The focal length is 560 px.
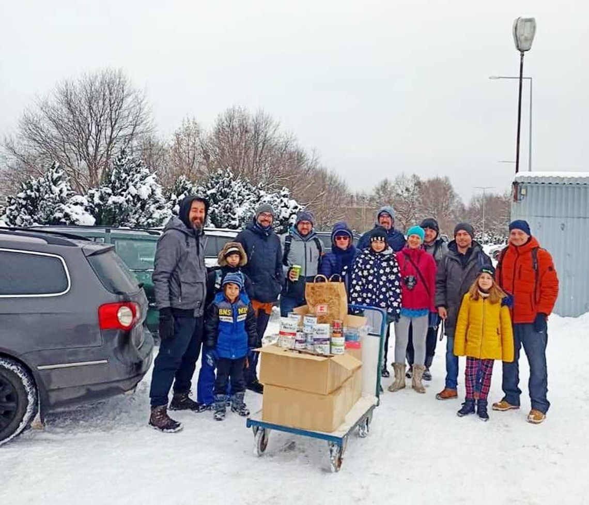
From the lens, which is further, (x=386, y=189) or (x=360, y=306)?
(x=386, y=189)

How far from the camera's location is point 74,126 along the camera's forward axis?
3109 centimetres

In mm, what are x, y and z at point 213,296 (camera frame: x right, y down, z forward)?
(-785, 431, 5422)

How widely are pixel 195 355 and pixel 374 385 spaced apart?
5.66ft

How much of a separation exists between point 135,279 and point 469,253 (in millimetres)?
3542

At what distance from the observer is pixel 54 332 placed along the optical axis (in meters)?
4.38

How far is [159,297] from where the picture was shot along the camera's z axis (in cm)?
473

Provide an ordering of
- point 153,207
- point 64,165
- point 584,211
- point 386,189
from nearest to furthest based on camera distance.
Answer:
point 584,211 < point 153,207 < point 64,165 < point 386,189

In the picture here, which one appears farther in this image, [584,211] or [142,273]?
[584,211]

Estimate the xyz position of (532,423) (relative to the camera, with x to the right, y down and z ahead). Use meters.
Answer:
(2.32, 1.66, 5.42)

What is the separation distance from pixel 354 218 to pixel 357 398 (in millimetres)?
56747

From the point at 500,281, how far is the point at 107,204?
596 inches

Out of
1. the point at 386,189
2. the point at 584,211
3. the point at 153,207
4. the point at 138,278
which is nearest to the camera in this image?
the point at 138,278

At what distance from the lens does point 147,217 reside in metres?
18.6

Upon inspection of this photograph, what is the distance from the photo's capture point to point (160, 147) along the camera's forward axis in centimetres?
3534

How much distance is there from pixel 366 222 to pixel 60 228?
188ft

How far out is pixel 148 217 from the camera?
61.0ft

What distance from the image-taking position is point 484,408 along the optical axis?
5516mm

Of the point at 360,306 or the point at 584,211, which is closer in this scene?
the point at 360,306

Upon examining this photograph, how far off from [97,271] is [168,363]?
39.2 inches

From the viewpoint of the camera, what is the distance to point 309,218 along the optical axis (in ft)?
21.1

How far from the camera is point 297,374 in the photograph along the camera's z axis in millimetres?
4141

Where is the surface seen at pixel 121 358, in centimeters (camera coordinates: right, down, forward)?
(-144, 89, 466)
